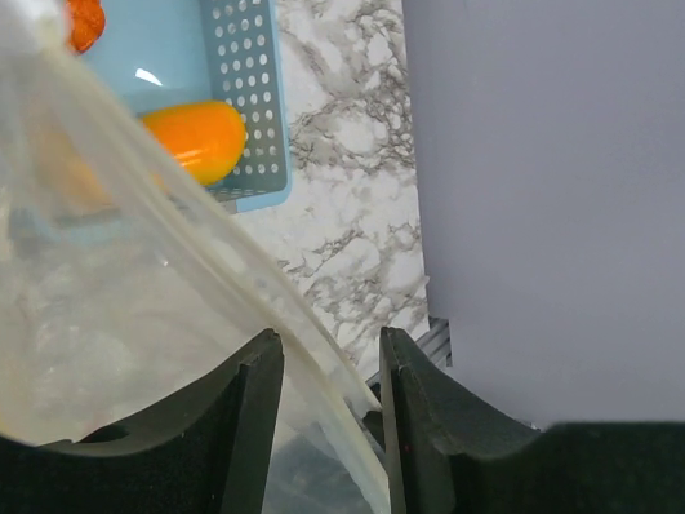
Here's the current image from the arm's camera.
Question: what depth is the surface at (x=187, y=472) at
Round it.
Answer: roughly 7 cm

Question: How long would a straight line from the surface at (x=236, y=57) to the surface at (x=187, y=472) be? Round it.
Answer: roughly 43 cm

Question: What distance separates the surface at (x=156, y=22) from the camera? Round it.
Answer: roughly 42 cm

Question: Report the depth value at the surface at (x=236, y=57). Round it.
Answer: roughly 44 cm

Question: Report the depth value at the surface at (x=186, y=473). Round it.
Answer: roughly 7 cm

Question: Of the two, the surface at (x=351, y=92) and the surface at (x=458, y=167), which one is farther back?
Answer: the surface at (x=458, y=167)

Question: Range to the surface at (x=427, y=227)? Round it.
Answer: roughly 83 cm

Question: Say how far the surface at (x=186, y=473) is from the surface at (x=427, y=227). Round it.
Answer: roughly 79 cm

